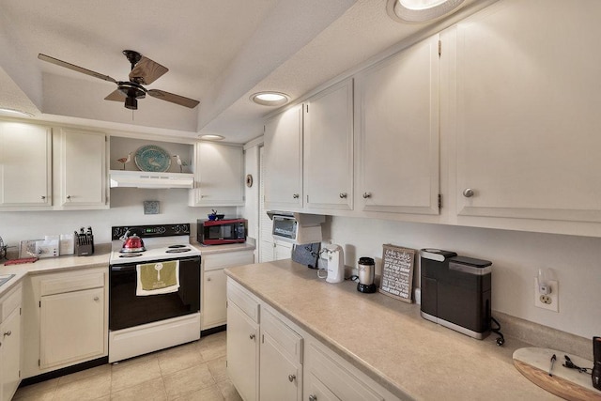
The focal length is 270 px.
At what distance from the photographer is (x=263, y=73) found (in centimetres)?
165

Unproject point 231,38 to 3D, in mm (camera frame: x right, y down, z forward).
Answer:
(-466, -1089, 1824)

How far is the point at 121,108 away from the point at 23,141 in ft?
2.85

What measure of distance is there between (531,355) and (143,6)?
2.44m

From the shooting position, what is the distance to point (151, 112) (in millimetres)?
2721

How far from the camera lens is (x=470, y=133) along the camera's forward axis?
1021 millimetres

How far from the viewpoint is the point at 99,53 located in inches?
76.0

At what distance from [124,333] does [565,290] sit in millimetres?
3226

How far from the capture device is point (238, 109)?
2178 mm

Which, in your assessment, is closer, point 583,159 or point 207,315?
point 583,159

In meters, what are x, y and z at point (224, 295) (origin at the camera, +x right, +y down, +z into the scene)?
(-0.87, 1.09, 3.10)

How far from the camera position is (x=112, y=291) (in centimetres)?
251

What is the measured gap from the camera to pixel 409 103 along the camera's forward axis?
4.02 feet

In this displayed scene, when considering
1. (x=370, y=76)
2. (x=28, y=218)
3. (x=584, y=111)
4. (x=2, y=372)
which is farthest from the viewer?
(x=28, y=218)

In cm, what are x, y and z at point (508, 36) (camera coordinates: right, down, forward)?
(70, -56, 92)

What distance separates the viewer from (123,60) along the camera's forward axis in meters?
2.04

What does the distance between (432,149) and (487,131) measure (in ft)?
0.69

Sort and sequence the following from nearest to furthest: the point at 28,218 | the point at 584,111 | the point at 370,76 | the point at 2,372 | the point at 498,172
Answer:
the point at 584,111 → the point at 498,172 → the point at 370,76 → the point at 2,372 → the point at 28,218

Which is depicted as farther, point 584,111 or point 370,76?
point 370,76

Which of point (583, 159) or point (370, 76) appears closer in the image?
point (583, 159)

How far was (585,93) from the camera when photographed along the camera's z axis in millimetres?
767

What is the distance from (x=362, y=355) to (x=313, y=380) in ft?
1.29

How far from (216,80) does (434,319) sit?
239 cm
